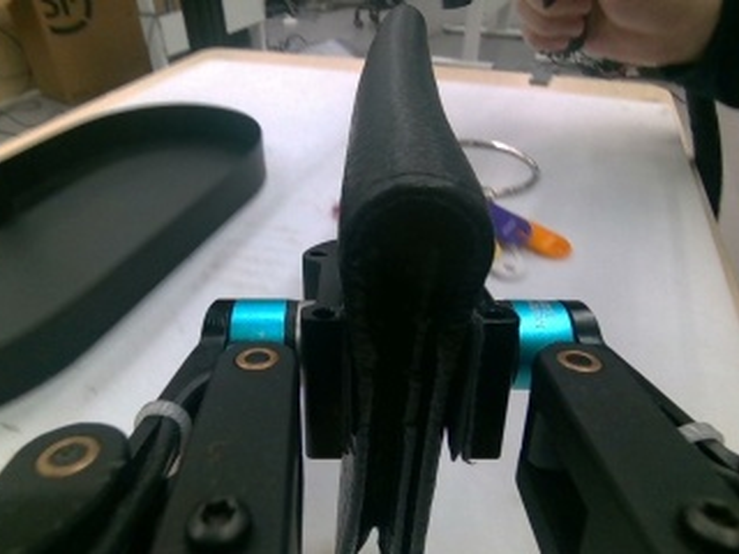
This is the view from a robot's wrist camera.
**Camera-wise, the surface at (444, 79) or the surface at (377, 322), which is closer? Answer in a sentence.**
Comparing the surface at (444, 79) and the surface at (377, 322), the smaller distance from the camera belongs to the surface at (377, 322).

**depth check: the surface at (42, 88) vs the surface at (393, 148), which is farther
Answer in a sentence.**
Comparing how far the surface at (42, 88) and the surface at (393, 148) are from the camera, the farther is the surface at (42, 88).

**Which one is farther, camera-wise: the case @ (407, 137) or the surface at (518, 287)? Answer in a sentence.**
Depth comparison of the case @ (407, 137) and the surface at (518, 287): the farther is the surface at (518, 287).

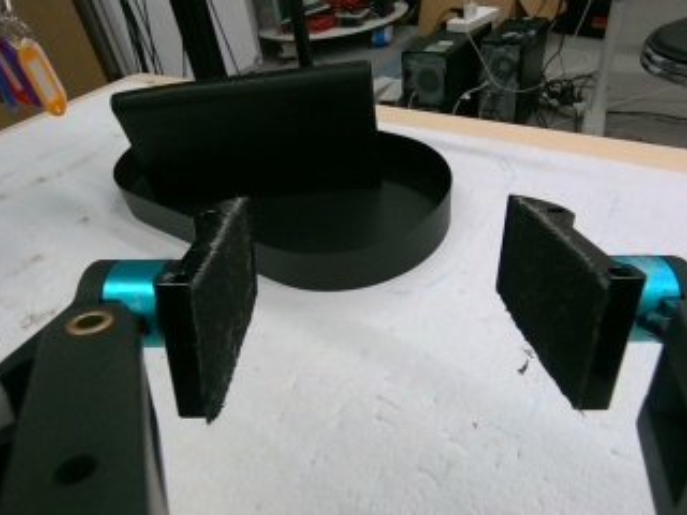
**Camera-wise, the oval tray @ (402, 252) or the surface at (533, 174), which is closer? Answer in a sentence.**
Comparing the oval tray @ (402, 252) and the surface at (533, 174), the smaller distance from the camera belongs to the oval tray @ (402, 252).

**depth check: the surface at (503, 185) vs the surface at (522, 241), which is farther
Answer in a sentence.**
Comparing how far the surface at (503, 185) and the surface at (522, 241) are from the camera, the farther is the surface at (503, 185).

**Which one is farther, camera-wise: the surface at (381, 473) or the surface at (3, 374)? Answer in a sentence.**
Depth comparison of the surface at (381, 473) and the surface at (3, 374): the farther is the surface at (381, 473).

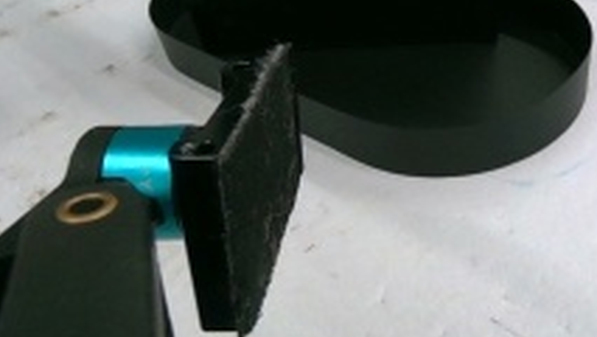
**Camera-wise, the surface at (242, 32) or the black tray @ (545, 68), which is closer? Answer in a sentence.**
Comparing the surface at (242, 32) and the black tray @ (545, 68), the smaller distance from the camera belongs to the black tray @ (545, 68).

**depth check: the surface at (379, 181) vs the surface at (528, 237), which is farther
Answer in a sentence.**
Comparing how far the surface at (379, 181) and the surface at (528, 237) are from the camera, the farther is the surface at (379, 181).

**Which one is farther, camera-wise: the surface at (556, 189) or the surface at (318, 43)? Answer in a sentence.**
Depth comparison of the surface at (556, 189) and the surface at (318, 43): the farther is the surface at (318, 43).

